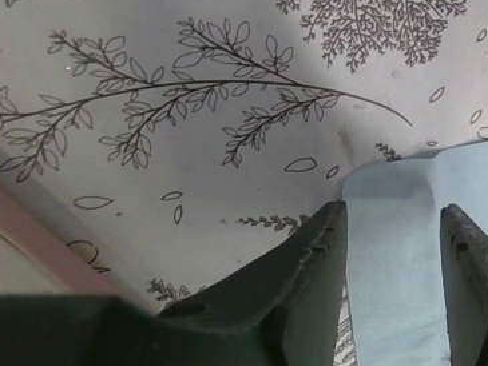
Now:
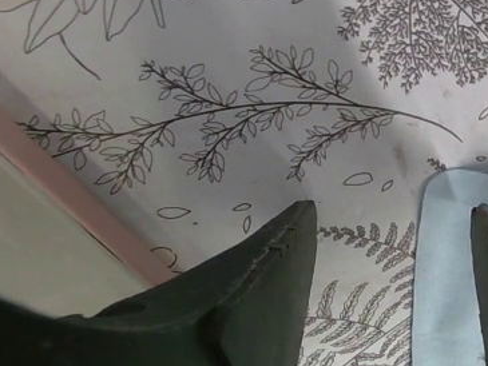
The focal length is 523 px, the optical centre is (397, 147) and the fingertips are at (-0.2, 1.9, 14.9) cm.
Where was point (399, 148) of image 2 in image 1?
[344, 132]
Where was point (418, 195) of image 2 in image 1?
[364, 182]
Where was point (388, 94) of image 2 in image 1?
[332, 73]
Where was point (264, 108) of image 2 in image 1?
[195, 87]
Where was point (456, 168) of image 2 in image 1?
[406, 154]
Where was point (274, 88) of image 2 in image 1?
[206, 65]
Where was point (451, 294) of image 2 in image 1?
[400, 292]
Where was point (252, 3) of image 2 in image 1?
out of view
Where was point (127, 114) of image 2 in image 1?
[35, 91]
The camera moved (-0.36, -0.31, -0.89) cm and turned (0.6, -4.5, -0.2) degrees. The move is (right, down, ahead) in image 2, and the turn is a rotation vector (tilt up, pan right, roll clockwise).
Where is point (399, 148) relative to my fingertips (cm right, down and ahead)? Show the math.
Same point in image 1: (344, 132)
Lens distortion: small, but the parallax is too slight for a reliable depth
Estimated depth ≈ 15.5 cm
Right of the camera = (x − centre x) × depth / focal length = (399 − 397) × 15.5 / 523 = 0.1 cm
Down from the camera = (y − centre y) × depth / focal length = (148 − 147) × 15.5 / 523 = 0.0 cm
Offset = (right, down, depth) − fingertips = (0.1, 0.0, 15.5) − (-0.2, 1.9, 14.9) = (0.3, -1.9, 0.6) cm
Would the fingertips close on that exact spot? no
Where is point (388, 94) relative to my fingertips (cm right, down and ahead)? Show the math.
Same point in image 1: (332, 73)
Lens distortion: small
Without the rotation = (332, 73) rotated by (-0.6, 4.5, 0.2) degrees = (374, 79)
Parallax in y = 79 − 94 = -15 px
Pixels from centre = 79 − 147 = -68 px
Depth = (focal length × move down − pixels from centre × move ahead) / parallax = (523 × (-0.31) − (-68) × (-0.89)) / (-15) = (-162.13 − 60.52) / (-15) = -222.65 / (-15) = 14.8 cm
Right of the camera = (x − centre x) × depth / focal length = (388 − 397) × 14.8 / 523 = -0.3 cm
Down from the camera = (y − centre y) × depth / focal length = (94 − 147) × 14.8 / 523 = -1.5 cm
Offset = (right, down, depth) − fingertips = (-0.3, -1.5, 14.8) − (-0.2, 1.9, 14.9) = (-0.1, -3.4, -0.1) cm
Would the fingertips close on that exact spot? no
